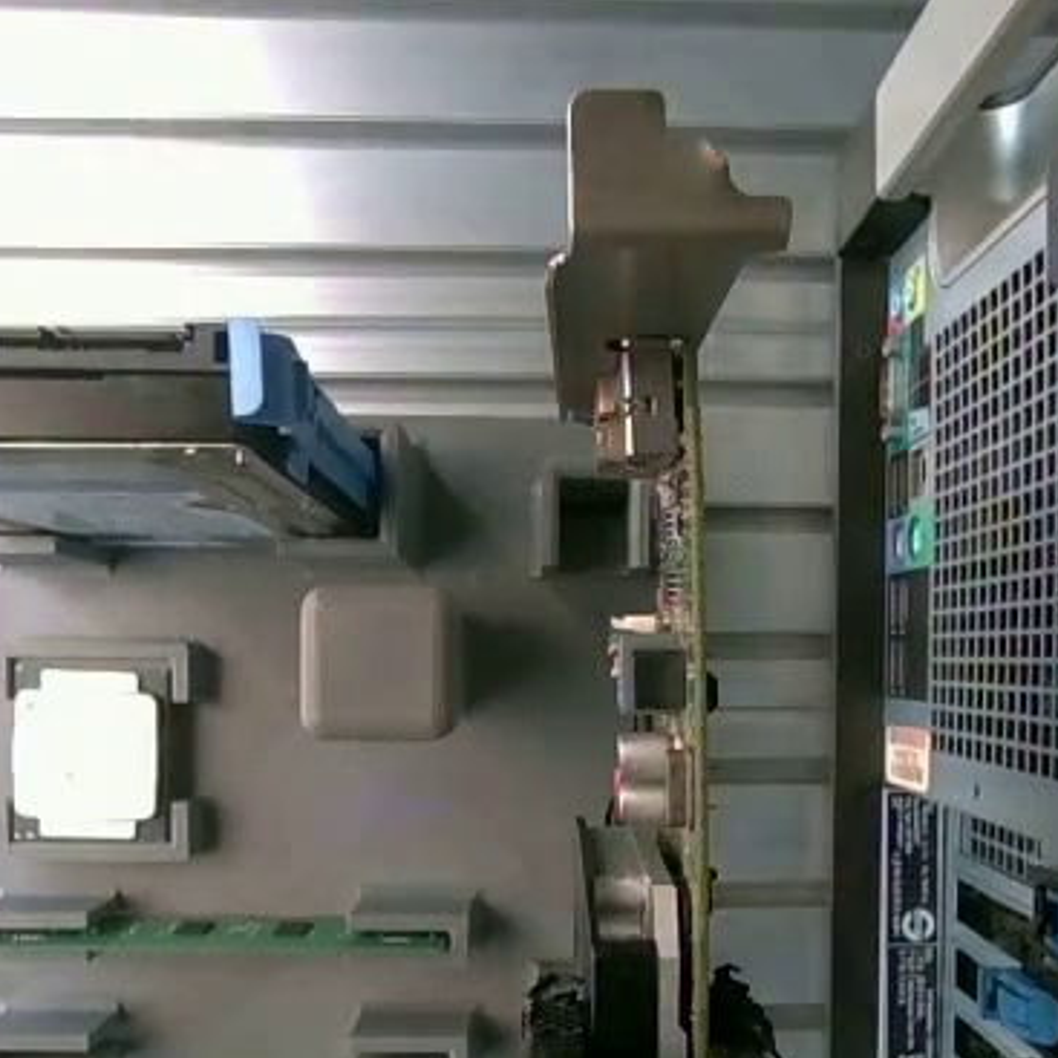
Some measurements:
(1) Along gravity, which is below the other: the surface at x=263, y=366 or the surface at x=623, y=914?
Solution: surface at x=263, y=366
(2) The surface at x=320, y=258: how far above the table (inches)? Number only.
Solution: 0.0
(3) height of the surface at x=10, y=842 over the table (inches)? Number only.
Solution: 0.8
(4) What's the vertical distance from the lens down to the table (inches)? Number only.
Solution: 13.8
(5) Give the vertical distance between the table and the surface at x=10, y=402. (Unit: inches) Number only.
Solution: 6.0
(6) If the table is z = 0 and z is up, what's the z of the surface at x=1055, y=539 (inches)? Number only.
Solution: 4.6
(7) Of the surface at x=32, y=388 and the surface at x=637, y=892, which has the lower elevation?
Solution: surface at x=32, y=388
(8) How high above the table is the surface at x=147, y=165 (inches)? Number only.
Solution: 0.0
